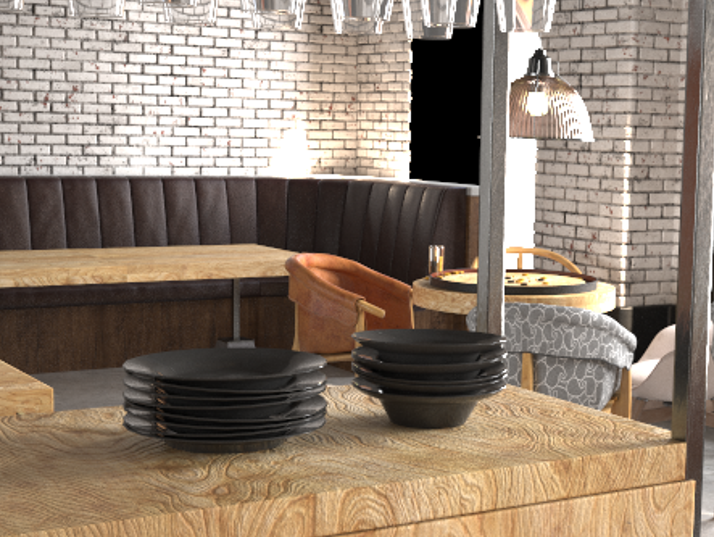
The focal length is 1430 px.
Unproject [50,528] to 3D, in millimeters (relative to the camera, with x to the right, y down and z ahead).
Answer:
(-364, 311, 1752)

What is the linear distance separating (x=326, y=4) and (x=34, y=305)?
3.27m

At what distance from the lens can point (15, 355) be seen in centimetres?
863

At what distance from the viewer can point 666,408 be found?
6.36 meters

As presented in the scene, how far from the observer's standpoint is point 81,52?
9.66 meters

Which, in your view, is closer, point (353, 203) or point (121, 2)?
point (121, 2)

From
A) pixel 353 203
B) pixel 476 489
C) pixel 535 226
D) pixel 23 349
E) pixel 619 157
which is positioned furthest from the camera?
pixel 353 203

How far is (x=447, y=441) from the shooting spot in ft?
7.31

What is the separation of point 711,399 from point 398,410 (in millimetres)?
4159

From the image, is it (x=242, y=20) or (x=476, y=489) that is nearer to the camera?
(x=476, y=489)

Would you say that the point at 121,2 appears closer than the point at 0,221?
Yes

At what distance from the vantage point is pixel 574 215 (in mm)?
7798

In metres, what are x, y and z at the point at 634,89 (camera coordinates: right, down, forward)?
(1.44, -0.94, 7.37)

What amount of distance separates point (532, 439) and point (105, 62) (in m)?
7.92

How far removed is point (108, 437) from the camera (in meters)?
2.24

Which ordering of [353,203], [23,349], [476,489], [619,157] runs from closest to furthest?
[476,489], [619,157], [23,349], [353,203]

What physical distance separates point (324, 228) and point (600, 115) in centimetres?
270

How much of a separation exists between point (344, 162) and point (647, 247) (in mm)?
3598

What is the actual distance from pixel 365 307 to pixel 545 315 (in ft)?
4.97

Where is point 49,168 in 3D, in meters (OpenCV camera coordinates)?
(-2.00, -0.65, 9.63)

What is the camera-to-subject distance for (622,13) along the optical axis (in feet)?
24.2

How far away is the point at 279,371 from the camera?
2.27 m

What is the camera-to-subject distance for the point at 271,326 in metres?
9.38
